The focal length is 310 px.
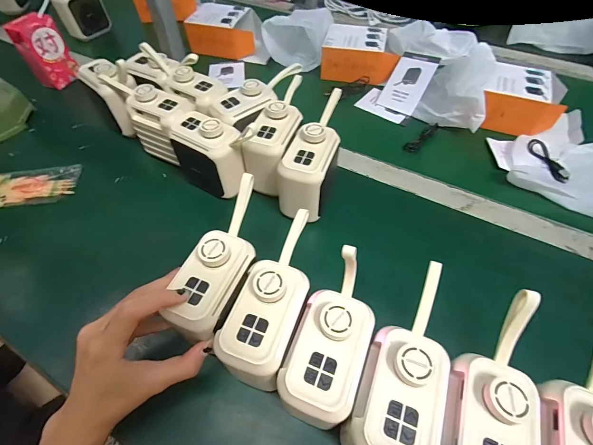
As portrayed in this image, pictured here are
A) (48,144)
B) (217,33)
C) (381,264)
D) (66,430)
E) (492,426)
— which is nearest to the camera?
(492,426)

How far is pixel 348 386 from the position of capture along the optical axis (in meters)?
0.210

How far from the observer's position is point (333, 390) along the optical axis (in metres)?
0.209

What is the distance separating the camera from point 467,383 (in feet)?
0.692

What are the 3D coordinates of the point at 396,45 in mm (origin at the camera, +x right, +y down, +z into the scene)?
(184, -324, 576)

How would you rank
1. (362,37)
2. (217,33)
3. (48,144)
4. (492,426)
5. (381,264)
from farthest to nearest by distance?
(217,33) → (362,37) → (48,144) → (381,264) → (492,426)

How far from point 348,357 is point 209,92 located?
1.223 ft

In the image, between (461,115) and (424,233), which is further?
(461,115)

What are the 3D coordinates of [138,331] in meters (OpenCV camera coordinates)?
(-0.141, 0.097, 0.281)

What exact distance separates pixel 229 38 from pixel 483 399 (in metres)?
0.698

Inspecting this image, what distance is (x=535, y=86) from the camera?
47.5 centimetres

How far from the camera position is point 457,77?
46.7 cm

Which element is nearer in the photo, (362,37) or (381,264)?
(381,264)

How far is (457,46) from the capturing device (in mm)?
512

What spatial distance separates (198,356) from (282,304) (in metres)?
0.083

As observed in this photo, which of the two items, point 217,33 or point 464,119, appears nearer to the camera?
point 464,119

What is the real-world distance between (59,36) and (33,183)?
1.019ft

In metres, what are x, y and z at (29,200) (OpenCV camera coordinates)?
(-0.365, -0.030, 0.429)

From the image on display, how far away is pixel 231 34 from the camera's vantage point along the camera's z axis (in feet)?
2.067

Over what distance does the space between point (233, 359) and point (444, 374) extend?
148 mm

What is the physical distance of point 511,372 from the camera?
21.1 centimetres

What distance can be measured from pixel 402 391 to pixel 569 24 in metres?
0.810

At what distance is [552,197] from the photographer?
417 millimetres
